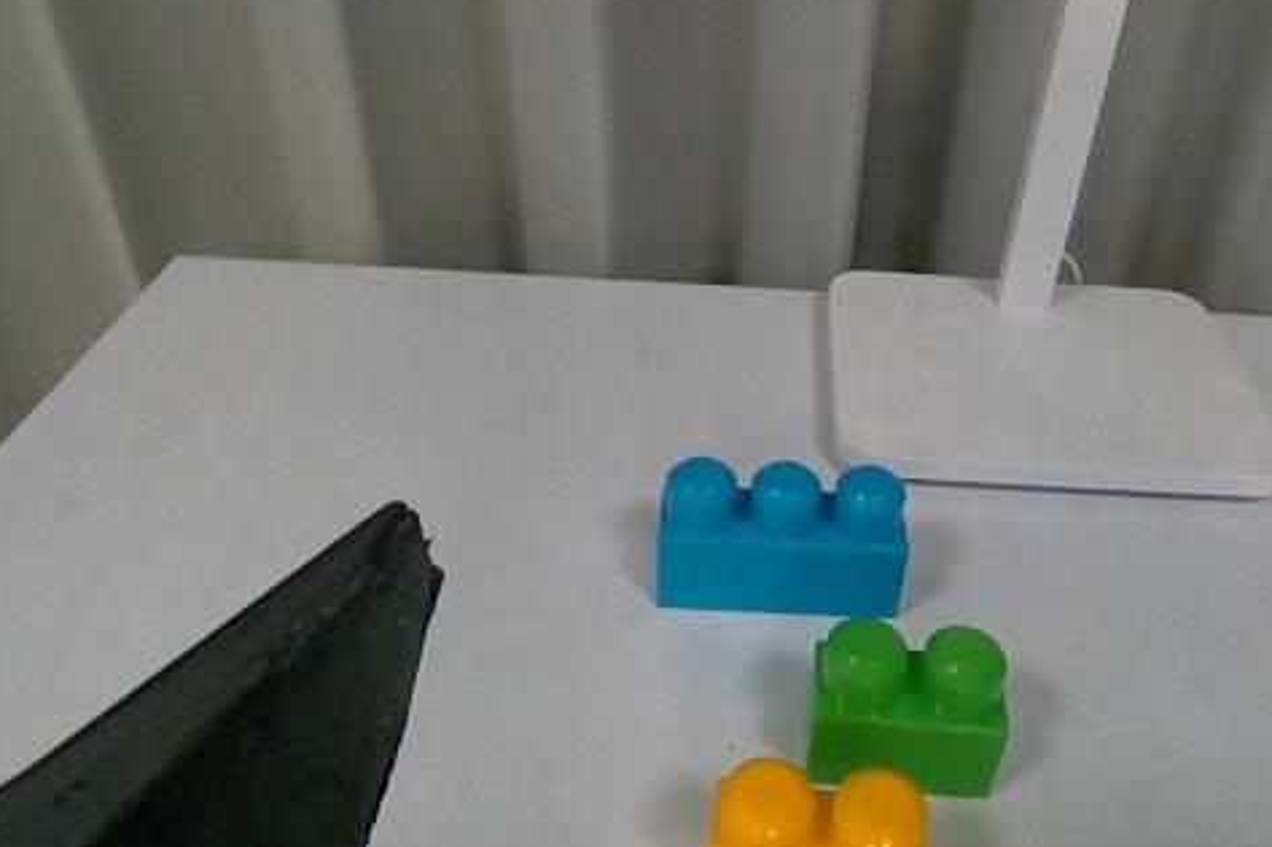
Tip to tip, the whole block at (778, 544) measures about 0.094 meters.
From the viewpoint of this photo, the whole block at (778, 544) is 0.405 meters away.
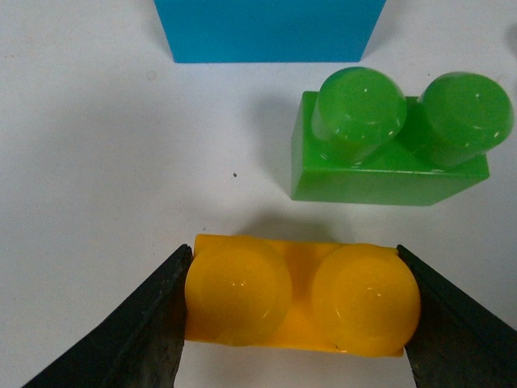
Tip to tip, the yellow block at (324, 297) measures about 0.056 meters.
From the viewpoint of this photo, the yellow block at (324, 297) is 0.078 meters away.
